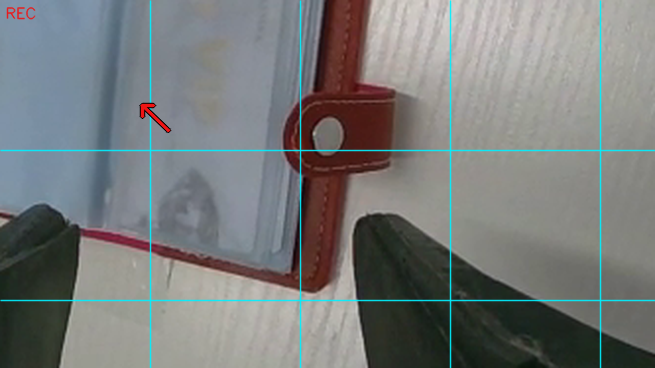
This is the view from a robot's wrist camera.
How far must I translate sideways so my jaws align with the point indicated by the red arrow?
Around 30 millimetres to the left.
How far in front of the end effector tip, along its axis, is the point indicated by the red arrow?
83 millimetres along the approach axis.
